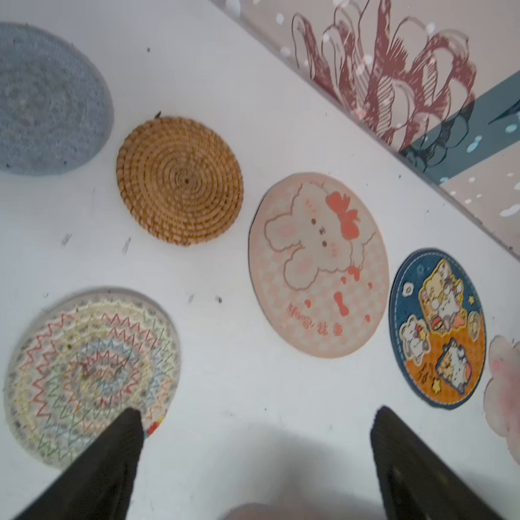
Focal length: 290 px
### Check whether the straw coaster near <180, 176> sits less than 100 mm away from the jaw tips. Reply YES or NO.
NO

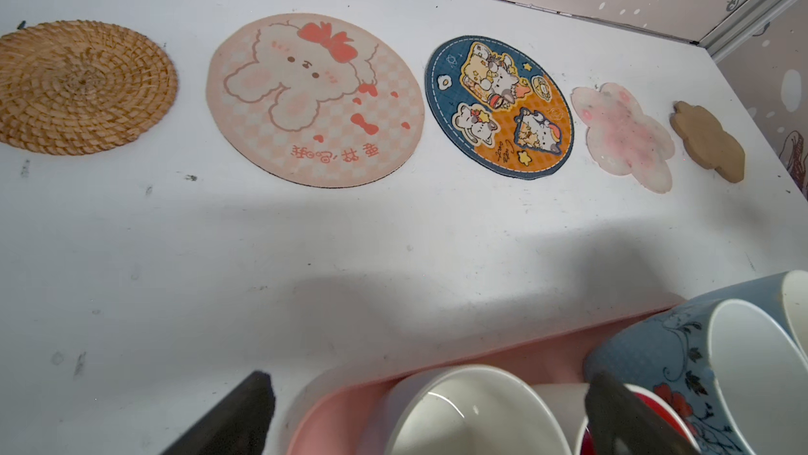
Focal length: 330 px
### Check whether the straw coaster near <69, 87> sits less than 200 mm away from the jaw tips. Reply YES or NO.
NO

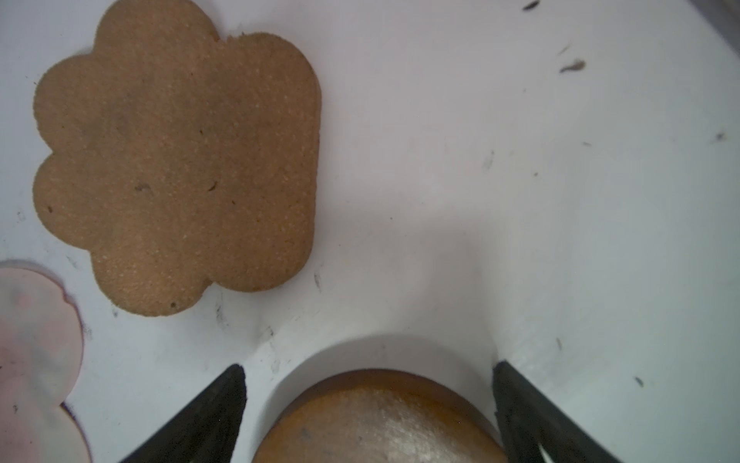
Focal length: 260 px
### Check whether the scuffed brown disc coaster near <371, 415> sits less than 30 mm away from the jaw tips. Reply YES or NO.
YES

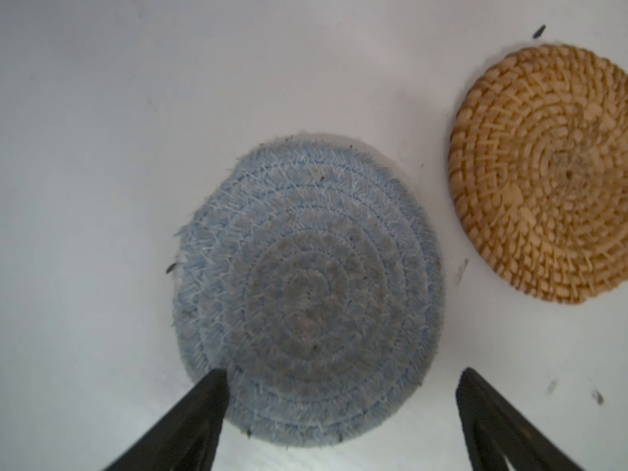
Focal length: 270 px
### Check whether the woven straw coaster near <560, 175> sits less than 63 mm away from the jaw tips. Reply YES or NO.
NO

